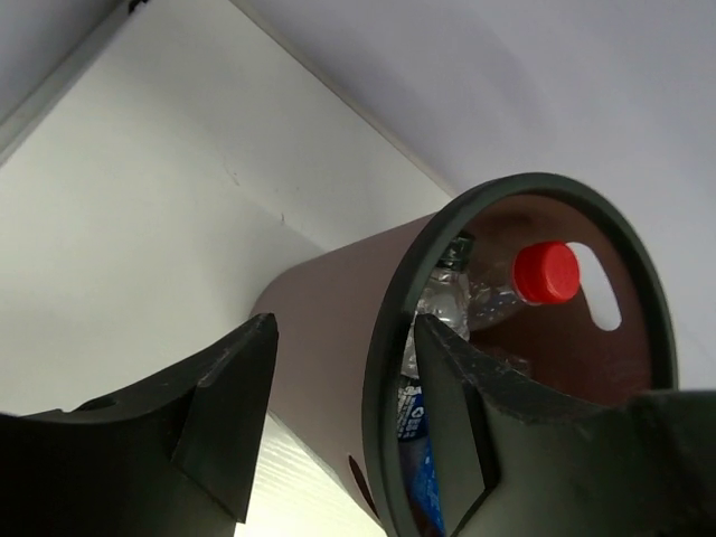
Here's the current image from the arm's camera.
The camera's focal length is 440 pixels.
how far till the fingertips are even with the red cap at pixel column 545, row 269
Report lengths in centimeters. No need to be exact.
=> 6 centimeters or so.
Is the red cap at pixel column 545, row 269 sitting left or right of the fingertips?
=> Pretty sure it's right.
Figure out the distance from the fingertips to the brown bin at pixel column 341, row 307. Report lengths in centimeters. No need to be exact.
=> About 7 centimeters from the brown bin at pixel column 341, row 307.
